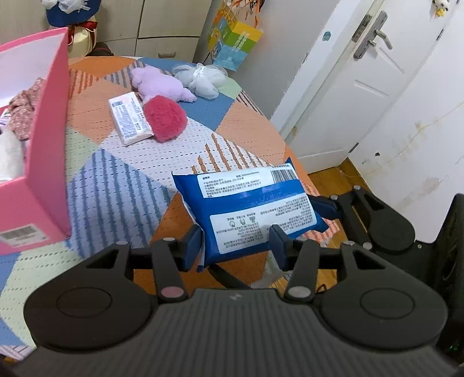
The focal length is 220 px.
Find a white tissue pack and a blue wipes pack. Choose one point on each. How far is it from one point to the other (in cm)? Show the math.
White tissue pack: at (129, 117), depth: about 24.9 cm
Blue wipes pack: at (249, 208), depth: about 17.3 cm
Offset in the image plane: about 18.1 cm
Depth offset = 24.9 - 17.3 = 7.6 cm
Distance = sqrt(offset in the image plane^2 + depth offset^2) = sqrt(18.1^2 + 7.6^2) = 19.6 cm
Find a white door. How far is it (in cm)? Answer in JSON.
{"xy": [362, 87], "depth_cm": 76.7}
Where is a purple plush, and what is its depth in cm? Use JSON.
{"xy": [159, 83], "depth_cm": 29.2}
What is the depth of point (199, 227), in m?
0.143
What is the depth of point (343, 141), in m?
1.192
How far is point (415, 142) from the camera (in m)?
1.013
